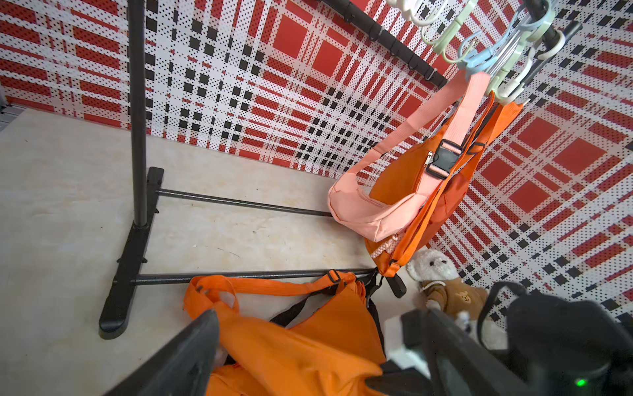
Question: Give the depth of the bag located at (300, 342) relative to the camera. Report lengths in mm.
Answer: 257 millimetres

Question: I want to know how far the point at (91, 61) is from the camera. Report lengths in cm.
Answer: 47.0 centimetres

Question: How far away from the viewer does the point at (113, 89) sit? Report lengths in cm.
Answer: 51.4 centimetres

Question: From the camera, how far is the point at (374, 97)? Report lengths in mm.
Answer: 736 millimetres

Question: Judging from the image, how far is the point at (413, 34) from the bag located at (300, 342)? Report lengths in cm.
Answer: 75.1 centimetres

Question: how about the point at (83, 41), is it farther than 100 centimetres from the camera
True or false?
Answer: False

